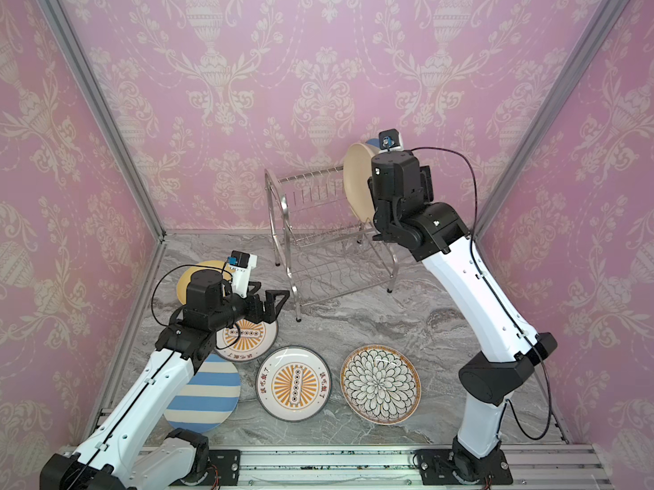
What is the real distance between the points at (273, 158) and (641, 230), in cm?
89.6
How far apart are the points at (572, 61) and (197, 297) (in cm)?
102.3
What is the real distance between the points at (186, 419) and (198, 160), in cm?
74.7
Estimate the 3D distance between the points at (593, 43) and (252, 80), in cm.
80.0
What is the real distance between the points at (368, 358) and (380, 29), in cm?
81.9
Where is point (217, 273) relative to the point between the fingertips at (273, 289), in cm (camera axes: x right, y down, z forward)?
-9.2, -4.2, -15.6
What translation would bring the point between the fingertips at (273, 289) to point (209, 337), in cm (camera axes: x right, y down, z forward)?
-9.5, 6.9, -19.5
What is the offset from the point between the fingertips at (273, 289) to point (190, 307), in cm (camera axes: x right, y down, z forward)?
-13.2, 1.7, -18.6
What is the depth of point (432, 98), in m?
0.89
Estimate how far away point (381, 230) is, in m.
0.55
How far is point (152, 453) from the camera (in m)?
0.58
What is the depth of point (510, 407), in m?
0.84
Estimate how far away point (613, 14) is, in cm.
71.1
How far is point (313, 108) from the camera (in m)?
0.92
